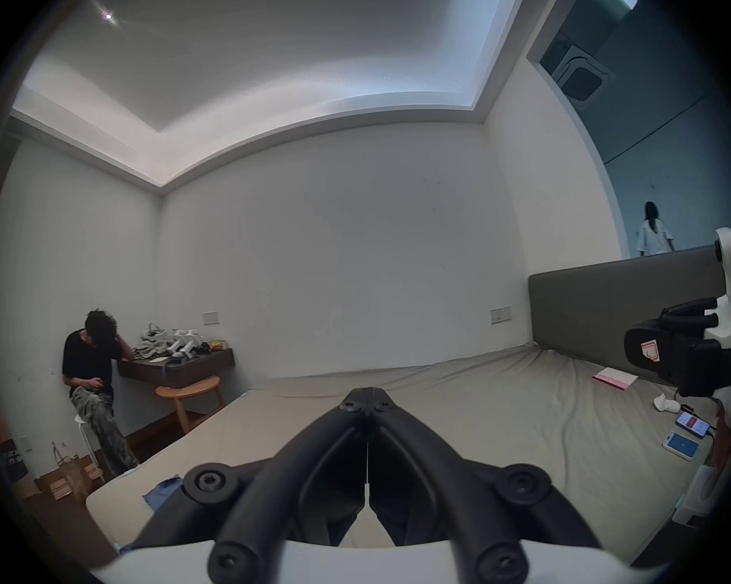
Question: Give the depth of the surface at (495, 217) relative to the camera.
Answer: The range from the camera to the surface at (495, 217) is 1.42 meters.

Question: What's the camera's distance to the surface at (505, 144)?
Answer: The surface at (505, 144) has a depth from the camera of 1.26 meters.

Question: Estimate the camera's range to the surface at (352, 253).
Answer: In camera coordinates, the surface at (352, 253) has a depth of 1.49 meters.

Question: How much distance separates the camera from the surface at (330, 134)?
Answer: The camera sees the surface at (330, 134) at a depth of 1.53 meters.

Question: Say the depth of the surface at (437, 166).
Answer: From the viewpoint of this photo, the surface at (437, 166) is 1.47 meters away.

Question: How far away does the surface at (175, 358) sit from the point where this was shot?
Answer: In this image, the depth of the surface at (175, 358) is roughly 1.05 meters.

